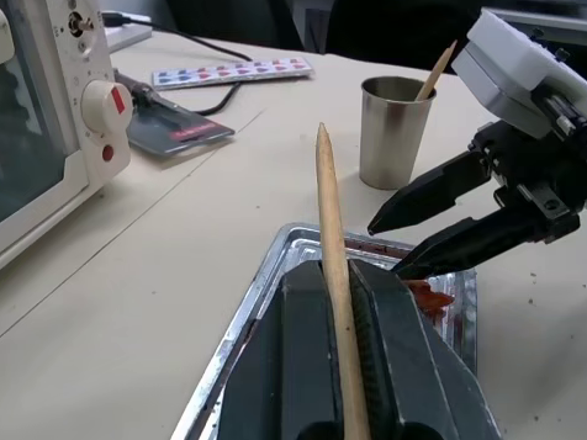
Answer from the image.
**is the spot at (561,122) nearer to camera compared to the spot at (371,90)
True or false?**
true

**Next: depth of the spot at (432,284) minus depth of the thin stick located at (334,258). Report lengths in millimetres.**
244 mm

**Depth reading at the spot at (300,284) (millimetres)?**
80 mm

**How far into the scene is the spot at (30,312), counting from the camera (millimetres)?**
334 mm

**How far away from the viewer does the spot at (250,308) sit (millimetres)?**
320 mm

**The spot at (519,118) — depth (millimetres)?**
218 mm

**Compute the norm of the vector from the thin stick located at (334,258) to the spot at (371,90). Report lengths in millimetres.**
397 mm

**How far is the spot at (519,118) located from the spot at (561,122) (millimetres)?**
29 mm

